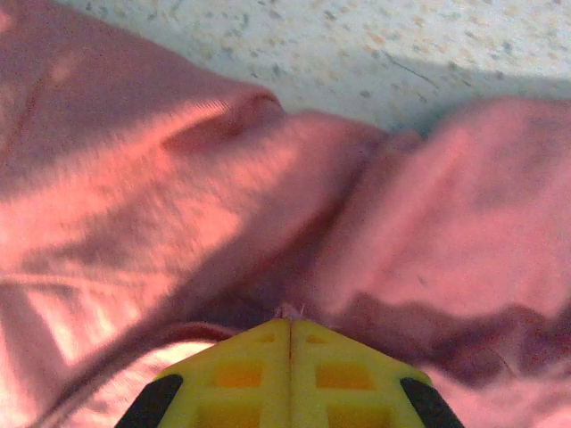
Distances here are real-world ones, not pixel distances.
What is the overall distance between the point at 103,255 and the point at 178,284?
2.4 centimetres

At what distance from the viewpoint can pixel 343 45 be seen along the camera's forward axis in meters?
0.132

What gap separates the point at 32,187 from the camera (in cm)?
9.0

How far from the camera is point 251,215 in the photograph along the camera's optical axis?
107 millimetres

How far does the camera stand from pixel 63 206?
0.096m

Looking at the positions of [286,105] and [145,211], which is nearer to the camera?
[145,211]

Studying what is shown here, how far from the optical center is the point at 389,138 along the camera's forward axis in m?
0.120

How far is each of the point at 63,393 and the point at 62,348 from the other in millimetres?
15

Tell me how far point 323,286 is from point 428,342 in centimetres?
6.2

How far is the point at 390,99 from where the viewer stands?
0.451 feet

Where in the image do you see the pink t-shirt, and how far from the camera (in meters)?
(135, 177), 0.102 meters

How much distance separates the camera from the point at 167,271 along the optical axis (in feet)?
0.352

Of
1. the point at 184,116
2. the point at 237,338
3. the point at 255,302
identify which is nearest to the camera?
the point at 237,338

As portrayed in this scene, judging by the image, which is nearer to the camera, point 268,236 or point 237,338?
point 237,338

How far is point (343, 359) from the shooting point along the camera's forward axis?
0.229 ft

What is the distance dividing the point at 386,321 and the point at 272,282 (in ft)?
0.154

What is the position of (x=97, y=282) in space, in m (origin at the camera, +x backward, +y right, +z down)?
(-0.105, -0.057, 0.021)

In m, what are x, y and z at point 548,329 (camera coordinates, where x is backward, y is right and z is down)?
(-0.155, 0.118, 0.052)
